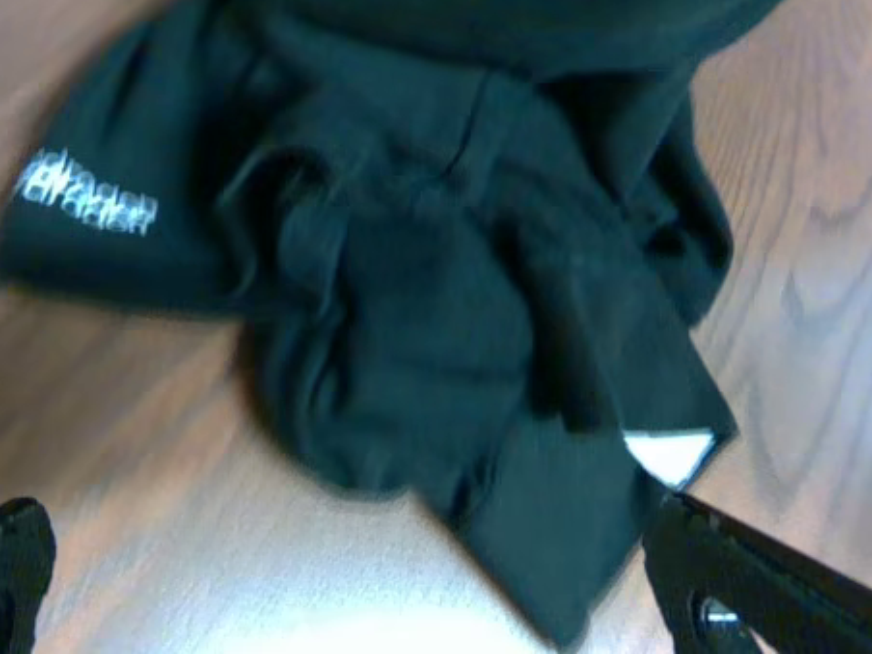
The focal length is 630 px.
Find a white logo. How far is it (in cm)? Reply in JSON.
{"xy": [58, 184], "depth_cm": 18.5}
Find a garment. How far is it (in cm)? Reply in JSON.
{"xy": [406, 184], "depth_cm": 20.7}
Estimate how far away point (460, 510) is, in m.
0.214
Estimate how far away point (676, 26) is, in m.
0.198
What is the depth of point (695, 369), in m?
0.261
